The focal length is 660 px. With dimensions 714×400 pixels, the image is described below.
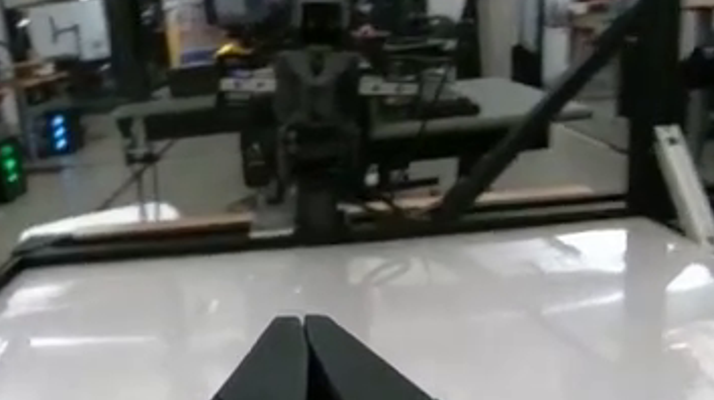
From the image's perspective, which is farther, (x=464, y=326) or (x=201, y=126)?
(x=201, y=126)

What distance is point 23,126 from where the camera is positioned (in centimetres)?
475.0

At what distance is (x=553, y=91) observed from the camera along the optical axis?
29.50 inches

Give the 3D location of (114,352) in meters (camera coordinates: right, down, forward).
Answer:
(-0.205, 0.129, 0.524)

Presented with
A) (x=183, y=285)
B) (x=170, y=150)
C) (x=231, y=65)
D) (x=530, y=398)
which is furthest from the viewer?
(x=170, y=150)

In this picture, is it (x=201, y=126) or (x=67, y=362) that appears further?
(x=201, y=126)

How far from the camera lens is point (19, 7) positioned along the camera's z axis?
4.815m

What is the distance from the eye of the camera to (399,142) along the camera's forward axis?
1.089m

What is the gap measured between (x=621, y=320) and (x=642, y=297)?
1.83 inches

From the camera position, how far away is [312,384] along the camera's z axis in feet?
0.274

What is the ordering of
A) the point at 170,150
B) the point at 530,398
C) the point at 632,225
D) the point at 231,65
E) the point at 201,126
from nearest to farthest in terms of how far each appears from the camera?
the point at 530,398
the point at 231,65
the point at 632,225
the point at 201,126
the point at 170,150

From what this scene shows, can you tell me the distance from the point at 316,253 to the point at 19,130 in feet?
15.643

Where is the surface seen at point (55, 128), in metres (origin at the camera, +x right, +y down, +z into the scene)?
(-2.371, -0.576, 4.899)

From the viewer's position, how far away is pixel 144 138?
114.7 centimetres

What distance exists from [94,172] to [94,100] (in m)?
0.587

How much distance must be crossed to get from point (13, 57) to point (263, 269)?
16.047 ft

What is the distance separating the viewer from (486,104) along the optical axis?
4.027 ft

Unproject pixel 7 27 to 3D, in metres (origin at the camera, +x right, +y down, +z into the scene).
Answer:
(-2.705, -1.355, 4.786)

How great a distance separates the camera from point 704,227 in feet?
2.283

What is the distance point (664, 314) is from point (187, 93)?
88.4 cm

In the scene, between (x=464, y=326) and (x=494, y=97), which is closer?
(x=464, y=326)

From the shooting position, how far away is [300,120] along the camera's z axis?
0.567 metres

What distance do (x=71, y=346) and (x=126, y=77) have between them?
0.736m
